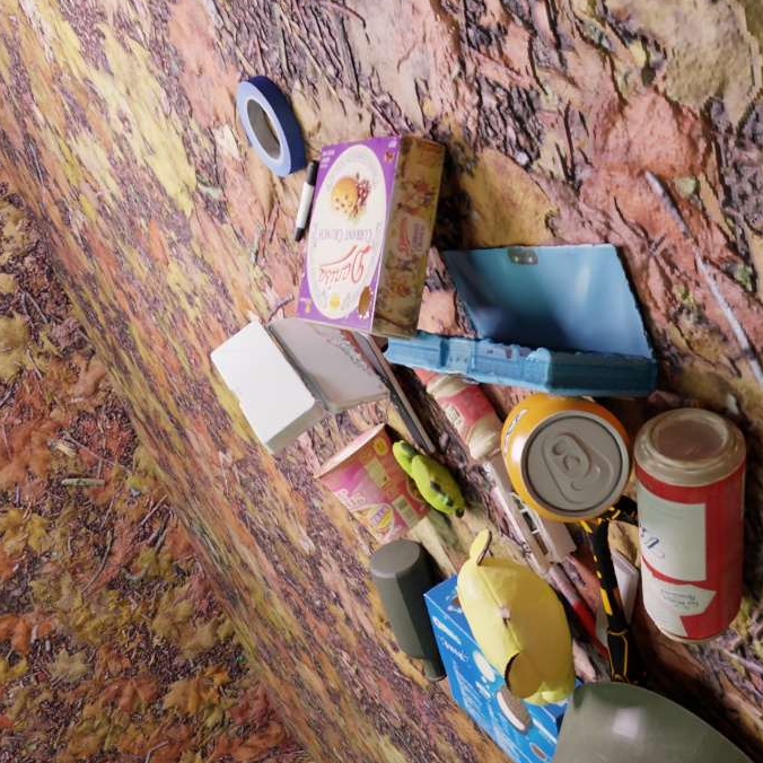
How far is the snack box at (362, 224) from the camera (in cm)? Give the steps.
Edge pixels: (385, 136), (353, 331)
Physical span ≈ 15.4 cm
Apparent span = √((385 - 353)² + (331 - 136)²) = 198 px
Focal length ≈ 1040 px
Depth = focal length · physical span / apparent span = 1040 · 15.4 / 198 = 80.9 cm
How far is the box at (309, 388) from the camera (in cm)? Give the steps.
Edge pixels: (238, 403), (353, 337)
Physical span ≈ 13.3 cm
Apparent span = √((353 - 238)² + (403 - 337)²) = 133 px
Depth = focal length · physical span / apparent span = 1040 · 13.3 / 133 = 104.0 cm
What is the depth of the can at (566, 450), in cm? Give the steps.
Edge pixels: (502, 455), (631, 456)
Physical span ≈ 8.7 cm
Apparent span = √((631 - 502)² + (456 - 455)²) = 129 px
Depth = focal length · physical span / apparent span = 1040 · 8.7 / 129 = 70.1 cm
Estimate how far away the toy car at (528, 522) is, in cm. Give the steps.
Edge pixels: (496, 453), (557, 562)
Physical span ≈ 10.9 cm
Apparent span = √((557 - 496)² + (562 - 453)²) = 125 px
Depth = focal length · physical span / apparent span = 1040 · 10.9 / 125 = 90.7 cm
